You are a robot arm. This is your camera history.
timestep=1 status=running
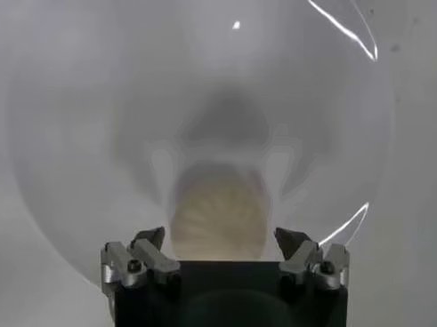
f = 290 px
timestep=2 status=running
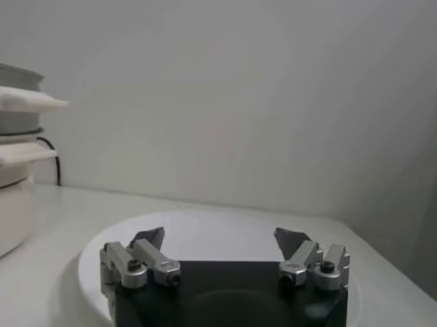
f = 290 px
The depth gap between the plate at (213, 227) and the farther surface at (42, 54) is 5 inches.
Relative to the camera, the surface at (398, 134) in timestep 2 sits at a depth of 25 inches.
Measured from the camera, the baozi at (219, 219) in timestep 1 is 10 inches away.
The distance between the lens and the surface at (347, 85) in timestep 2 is 24 inches.
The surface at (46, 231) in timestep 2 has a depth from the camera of 17 inches.
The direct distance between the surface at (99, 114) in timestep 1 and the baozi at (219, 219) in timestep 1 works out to 5 inches.
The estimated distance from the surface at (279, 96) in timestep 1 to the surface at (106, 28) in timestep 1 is 6 inches.
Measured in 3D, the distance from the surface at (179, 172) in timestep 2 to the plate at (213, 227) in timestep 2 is 8 inches.
